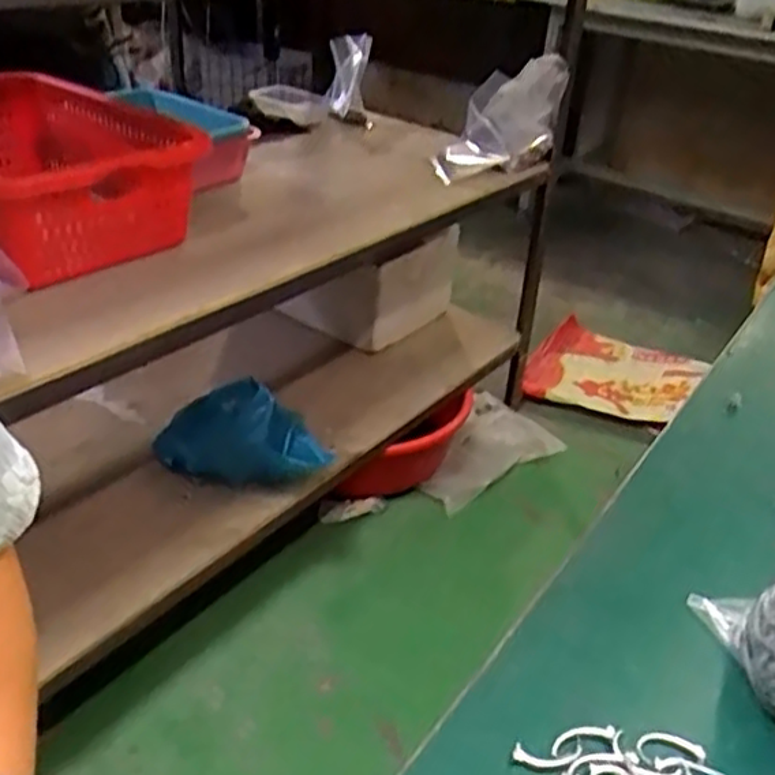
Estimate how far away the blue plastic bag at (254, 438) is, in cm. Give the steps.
Endpoints: (153, 452), (333, 452)
True size ≈ 27.3 cm
Size in the image = 333 - 153 = 180 px
Focal length ≈ 810 px
Depth = focal length * true size / size in the image = 810 * 27.3 / 180 = 122.8 cm
